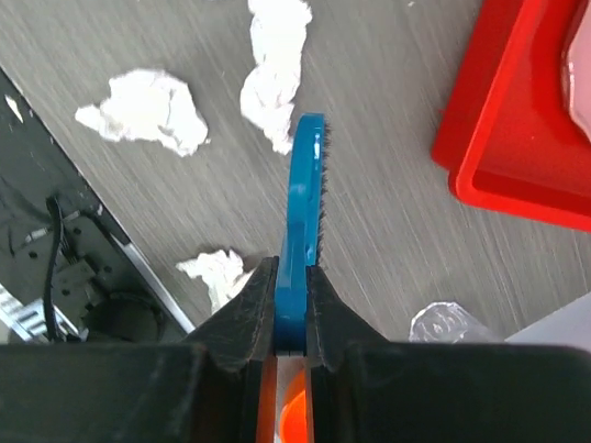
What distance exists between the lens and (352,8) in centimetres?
32.4

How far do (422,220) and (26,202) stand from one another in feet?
1.108

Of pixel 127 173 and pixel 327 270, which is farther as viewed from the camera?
pixel 327 270

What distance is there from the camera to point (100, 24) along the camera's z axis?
29.7 centimetres

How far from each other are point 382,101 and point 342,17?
75mm

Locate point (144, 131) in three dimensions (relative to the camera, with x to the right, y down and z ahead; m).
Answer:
(-0.111, -0.066, 0.315)

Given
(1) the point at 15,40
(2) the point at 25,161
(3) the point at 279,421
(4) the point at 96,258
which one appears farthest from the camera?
(3) the point at 279,421

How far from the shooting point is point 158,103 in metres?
0.308

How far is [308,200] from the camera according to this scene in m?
0.150

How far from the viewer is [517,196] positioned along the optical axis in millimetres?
345

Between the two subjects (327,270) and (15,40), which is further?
(327,270)

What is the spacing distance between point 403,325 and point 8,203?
0.377 m

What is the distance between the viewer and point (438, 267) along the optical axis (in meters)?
0.433

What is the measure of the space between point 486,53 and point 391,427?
360mm

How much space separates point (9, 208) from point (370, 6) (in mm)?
319

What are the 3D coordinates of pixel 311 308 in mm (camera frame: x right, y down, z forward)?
(3, 19, 95)

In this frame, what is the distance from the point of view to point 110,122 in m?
0.303

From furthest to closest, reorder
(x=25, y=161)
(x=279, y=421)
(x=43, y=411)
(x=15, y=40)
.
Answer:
(x=279, y=421)
(x=25, y=161)
(x=15, y=40)
(x=43, y=411)

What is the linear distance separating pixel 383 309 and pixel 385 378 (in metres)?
0.420

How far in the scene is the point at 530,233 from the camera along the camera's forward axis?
1.434ft

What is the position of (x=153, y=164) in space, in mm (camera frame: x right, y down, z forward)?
(-113, -45, 341)

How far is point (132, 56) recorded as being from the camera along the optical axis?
0.308 m
